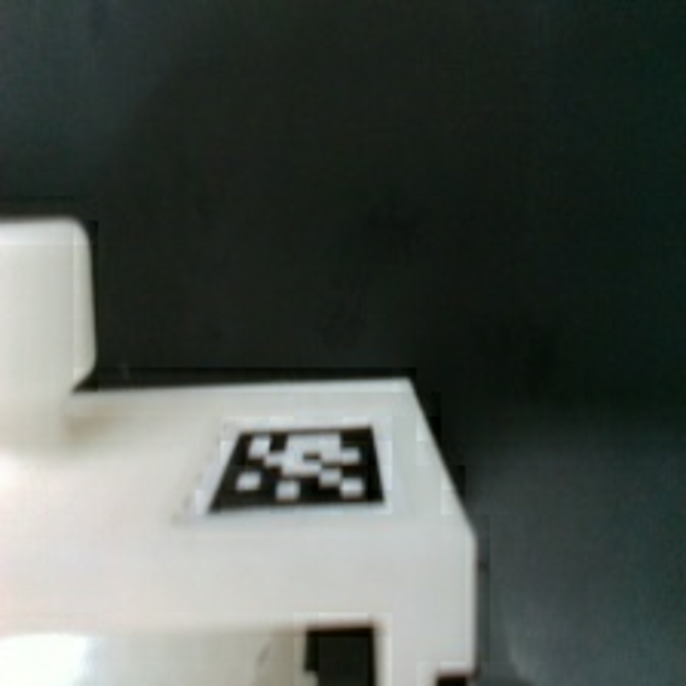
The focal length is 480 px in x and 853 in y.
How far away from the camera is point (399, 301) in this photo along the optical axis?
0.089m

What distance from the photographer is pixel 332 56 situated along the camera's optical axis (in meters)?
0.085

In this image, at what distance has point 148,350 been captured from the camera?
92mm

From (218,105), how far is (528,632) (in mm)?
82

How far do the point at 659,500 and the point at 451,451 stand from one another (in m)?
0.040

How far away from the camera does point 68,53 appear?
0.087 metres

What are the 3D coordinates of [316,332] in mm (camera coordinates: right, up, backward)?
(-6, 1, -91)

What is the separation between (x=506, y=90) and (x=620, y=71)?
19 millimetres

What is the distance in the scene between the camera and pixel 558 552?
94 mm

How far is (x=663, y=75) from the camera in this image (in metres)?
0.083

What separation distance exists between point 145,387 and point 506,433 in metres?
0.069

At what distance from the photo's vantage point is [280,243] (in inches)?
3.51

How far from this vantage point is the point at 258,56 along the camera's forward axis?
0.085m

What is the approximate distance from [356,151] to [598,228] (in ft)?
0.144

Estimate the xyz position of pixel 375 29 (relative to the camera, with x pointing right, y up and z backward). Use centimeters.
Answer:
(0.5, 3.0, -8.4)

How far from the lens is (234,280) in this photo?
0.296 ft

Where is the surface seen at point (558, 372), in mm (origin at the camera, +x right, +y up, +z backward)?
(39, -4, -90)

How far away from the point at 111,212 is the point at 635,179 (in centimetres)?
9.4
